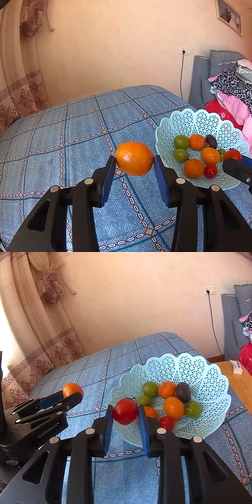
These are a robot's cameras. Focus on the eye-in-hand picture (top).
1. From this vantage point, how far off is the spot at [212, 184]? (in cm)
about 15.1 cm
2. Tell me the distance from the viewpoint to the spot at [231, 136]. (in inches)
about 8.0 in
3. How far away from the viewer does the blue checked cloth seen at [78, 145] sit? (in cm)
about 28.9 cm
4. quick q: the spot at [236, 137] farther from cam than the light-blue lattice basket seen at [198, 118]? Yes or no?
no
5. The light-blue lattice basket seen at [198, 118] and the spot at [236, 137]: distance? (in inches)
about 4.6 in
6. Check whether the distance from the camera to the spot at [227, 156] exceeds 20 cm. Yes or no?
no
